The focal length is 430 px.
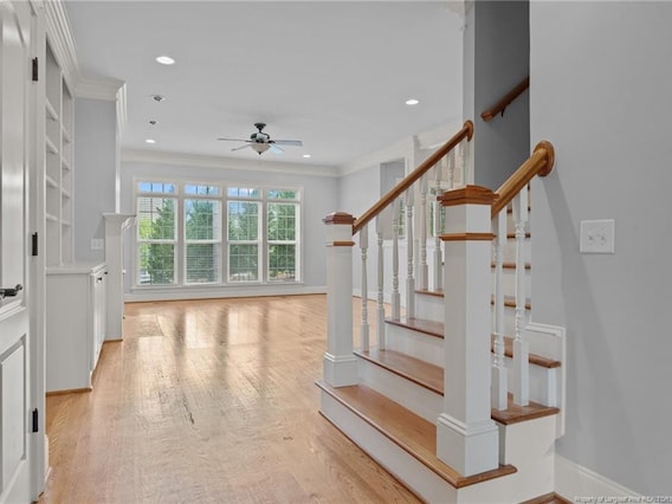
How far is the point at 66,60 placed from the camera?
380cm

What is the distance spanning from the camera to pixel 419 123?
20.4 feet

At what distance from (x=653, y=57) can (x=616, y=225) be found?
60 centimetres

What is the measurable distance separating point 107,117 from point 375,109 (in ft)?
10.4

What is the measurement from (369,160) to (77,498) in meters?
7.28

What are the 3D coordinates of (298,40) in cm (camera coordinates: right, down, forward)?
(-33, -183, 375)

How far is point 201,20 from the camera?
3391 mm

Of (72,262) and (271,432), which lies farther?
(72,262)

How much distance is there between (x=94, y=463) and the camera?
6.76ft

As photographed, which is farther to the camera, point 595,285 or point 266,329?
point 266,329

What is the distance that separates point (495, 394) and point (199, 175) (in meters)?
7.68

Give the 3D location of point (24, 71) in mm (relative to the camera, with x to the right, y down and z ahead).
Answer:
(-1218, -705, 1654)

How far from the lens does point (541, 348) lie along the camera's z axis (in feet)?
6.35

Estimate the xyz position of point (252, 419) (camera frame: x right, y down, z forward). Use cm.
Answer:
(-51, 101, 260)

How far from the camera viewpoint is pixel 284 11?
328 centimetres

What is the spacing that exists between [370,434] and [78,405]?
6.54 feet

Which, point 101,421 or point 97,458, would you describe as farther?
point 101,421

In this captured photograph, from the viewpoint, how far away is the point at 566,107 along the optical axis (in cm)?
187

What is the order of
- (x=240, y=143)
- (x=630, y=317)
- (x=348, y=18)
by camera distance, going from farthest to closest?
(x=240, y=143), (x=348, y=18), (x=630, y=317)

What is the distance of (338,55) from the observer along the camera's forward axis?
402 centimetres

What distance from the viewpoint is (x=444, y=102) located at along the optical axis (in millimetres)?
5316

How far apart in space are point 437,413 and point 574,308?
30.1 inches

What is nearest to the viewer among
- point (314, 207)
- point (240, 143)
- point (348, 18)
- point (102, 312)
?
point (348, 18)
